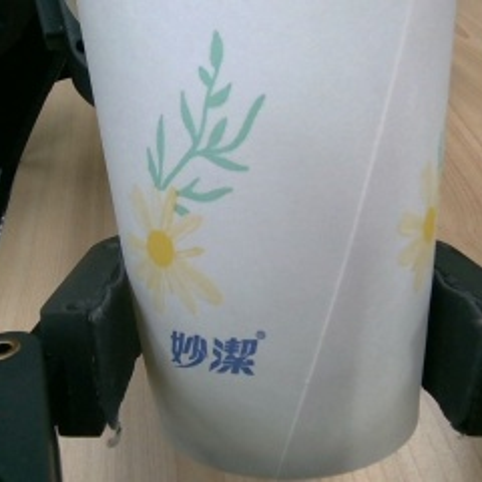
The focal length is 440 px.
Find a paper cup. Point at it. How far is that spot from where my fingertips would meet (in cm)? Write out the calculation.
Where the fingertips would meet: pixel (266, 266), depth ~ 11.2 cm
Paper cup: pixel (272, 99), depth ~ 5.6 cm
Ahead = object depth - fingertip depth = 5.6 - 11.2 = -5.6 cm
Right of the fingertips ~ -0.4 cm
Down from the fingertips ~ -2.5 cm
Distance = sqrt(ahead**2 + right**2 + down**2) = sqrt((-5.6)**2 + (-0.4)**2 + (-2.5)**2) = 6.1 cm
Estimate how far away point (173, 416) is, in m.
0.081
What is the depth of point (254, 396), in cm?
7.1
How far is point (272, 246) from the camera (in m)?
0.062
